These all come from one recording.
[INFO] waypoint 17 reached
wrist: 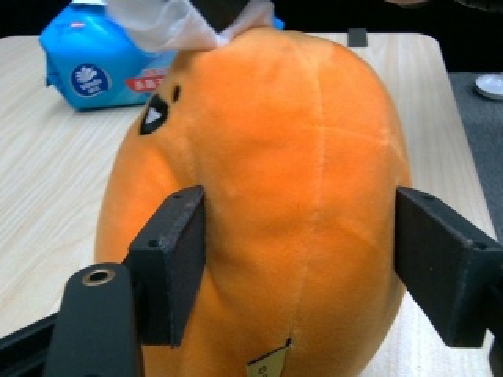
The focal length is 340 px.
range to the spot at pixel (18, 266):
21 cm
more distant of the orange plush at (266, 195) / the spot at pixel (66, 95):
The spot at pixel (66, 95)
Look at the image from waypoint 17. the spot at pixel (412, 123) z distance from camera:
26 cm
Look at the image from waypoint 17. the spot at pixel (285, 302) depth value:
8 cm
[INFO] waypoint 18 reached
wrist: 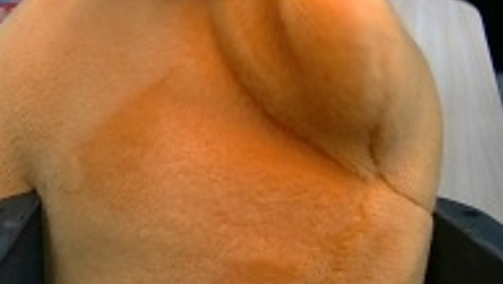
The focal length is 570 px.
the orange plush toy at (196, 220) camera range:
7 cm
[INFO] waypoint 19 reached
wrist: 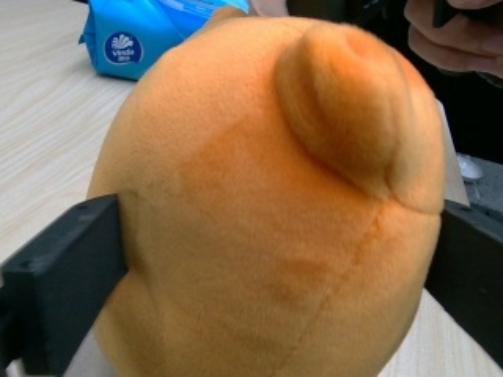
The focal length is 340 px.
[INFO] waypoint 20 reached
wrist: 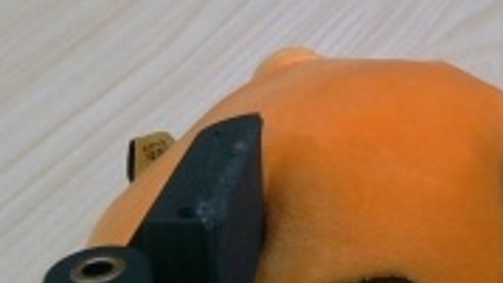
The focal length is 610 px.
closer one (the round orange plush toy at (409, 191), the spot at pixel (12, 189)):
The round orange plush toy at (409, 191)
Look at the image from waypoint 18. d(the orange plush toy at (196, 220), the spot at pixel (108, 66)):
3 cm
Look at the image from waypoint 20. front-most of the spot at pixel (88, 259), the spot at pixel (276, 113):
The spot at pixel (88, 259)
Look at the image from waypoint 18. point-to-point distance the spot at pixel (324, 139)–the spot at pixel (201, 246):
2 cm
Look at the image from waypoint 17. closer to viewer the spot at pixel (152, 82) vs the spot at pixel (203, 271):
The spot at pixel (203, 271)
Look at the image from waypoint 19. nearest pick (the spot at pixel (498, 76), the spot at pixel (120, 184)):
The spot at pixel (120, 184)
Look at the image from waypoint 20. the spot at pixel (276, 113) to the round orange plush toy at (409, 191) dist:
3 cm
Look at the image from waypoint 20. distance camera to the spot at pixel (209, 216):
7 cm
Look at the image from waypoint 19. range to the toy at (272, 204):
7 cm
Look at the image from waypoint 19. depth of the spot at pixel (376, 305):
7 cm
